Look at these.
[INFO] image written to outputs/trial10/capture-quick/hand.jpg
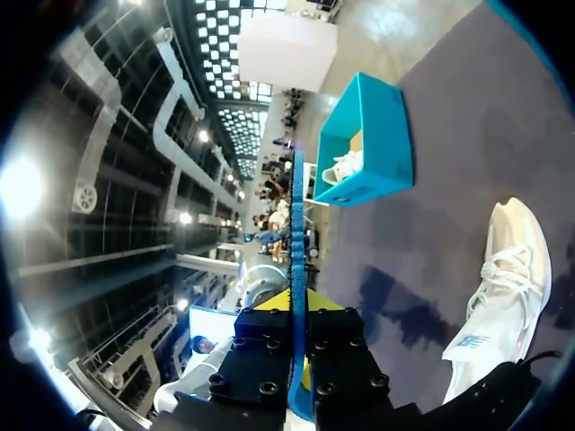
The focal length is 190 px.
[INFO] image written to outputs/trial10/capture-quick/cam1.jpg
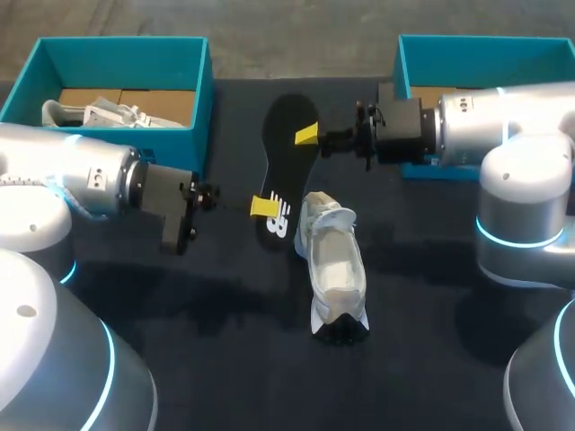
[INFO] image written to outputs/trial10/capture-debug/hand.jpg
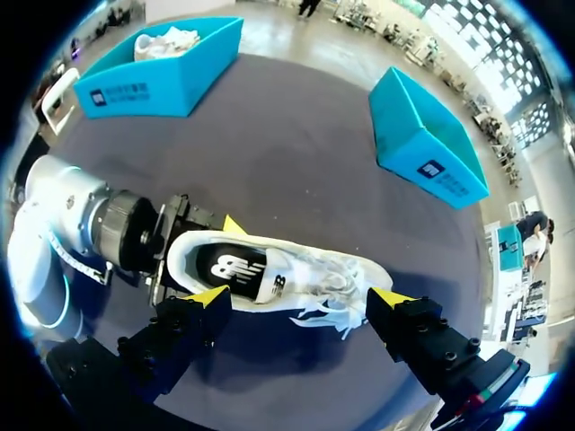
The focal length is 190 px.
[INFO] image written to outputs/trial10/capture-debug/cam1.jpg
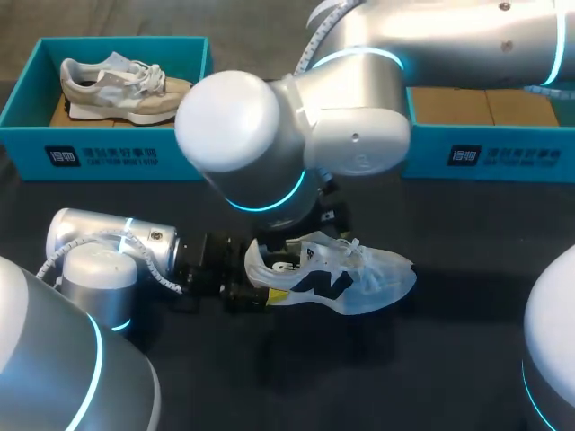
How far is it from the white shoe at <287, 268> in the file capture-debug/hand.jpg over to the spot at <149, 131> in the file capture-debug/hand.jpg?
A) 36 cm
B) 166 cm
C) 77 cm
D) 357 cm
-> A
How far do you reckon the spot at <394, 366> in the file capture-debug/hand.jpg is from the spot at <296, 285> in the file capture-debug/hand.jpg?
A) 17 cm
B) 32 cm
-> B
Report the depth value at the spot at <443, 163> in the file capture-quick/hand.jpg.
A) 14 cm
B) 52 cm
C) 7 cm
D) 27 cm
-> D
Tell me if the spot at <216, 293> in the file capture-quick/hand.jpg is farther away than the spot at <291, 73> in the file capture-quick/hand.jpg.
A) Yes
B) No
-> A
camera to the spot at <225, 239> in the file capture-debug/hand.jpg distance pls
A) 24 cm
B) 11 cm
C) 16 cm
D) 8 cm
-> C
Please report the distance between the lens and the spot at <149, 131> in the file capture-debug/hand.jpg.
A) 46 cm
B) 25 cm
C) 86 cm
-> B
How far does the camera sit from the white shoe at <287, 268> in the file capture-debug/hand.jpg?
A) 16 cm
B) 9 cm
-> A
